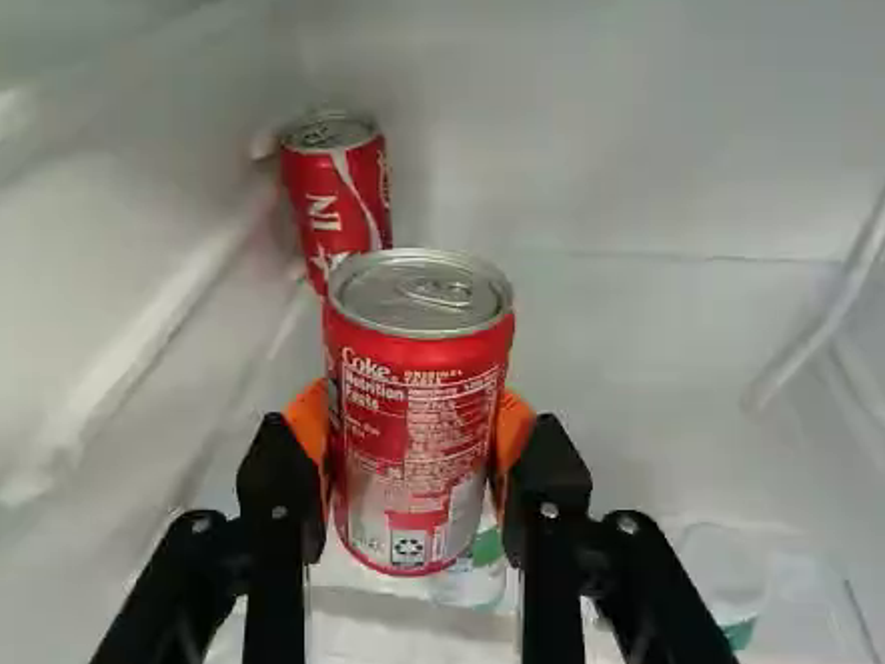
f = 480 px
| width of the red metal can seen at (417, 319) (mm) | 51 |
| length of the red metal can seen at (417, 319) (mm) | 112 |
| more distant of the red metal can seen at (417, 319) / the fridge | fridge |
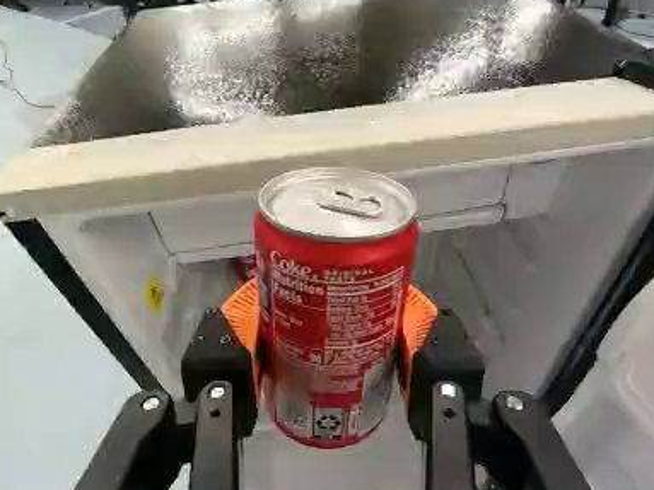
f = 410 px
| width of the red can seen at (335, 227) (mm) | 50 |
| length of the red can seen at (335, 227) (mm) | 116 |
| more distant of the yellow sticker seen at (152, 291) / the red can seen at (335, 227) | yellow sticker |
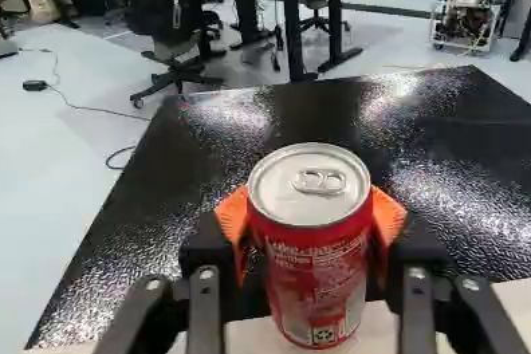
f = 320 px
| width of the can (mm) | 45 |
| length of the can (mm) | 110 |
